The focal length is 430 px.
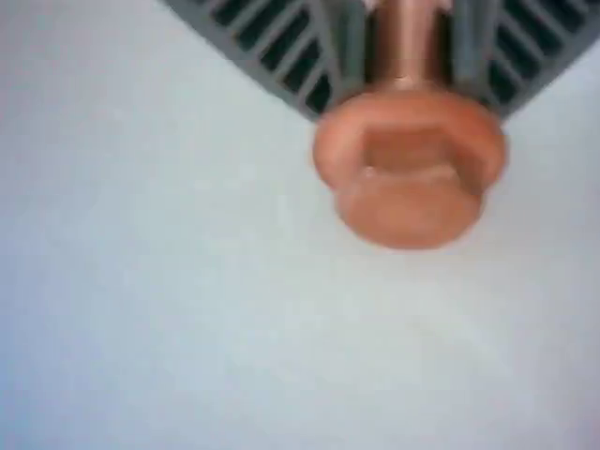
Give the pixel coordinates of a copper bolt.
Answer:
(408, 172)

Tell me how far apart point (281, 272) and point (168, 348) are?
49 mm

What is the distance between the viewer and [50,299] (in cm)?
12.8

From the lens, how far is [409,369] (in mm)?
145

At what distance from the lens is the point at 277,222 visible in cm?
11.3

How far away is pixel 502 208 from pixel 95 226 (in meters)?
0.107

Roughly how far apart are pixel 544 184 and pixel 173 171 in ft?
0.301

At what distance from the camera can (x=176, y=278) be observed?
0.123 metres

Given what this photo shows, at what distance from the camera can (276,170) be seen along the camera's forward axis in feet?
0.343

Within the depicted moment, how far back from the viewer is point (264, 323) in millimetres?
134

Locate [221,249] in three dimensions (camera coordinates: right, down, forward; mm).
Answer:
(-19, 8, 118)

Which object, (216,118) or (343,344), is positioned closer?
(216,118)

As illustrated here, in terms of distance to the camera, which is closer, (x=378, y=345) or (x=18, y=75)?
(x=18, y=75)

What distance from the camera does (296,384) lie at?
0.150m

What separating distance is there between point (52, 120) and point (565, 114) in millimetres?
116

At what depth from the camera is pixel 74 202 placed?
10.9 centimetres

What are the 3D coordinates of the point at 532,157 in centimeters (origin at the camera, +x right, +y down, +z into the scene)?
(5.8, -1.5, 10.3)
